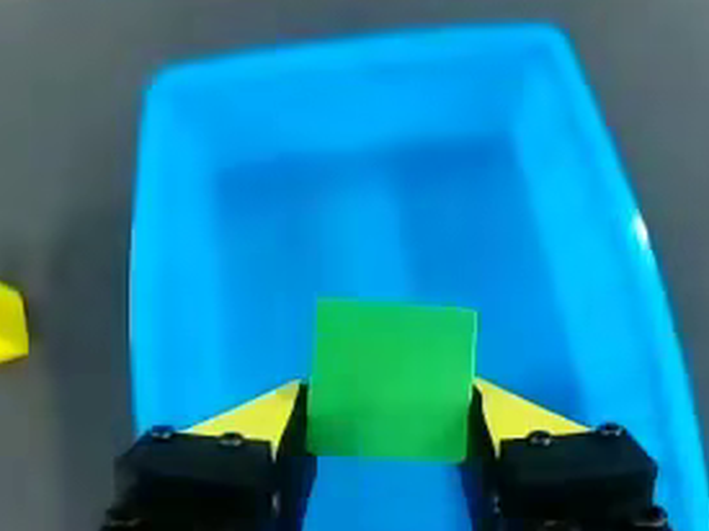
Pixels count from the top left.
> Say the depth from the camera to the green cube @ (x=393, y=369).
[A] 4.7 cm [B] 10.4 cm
B
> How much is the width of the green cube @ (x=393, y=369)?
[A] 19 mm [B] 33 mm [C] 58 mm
B
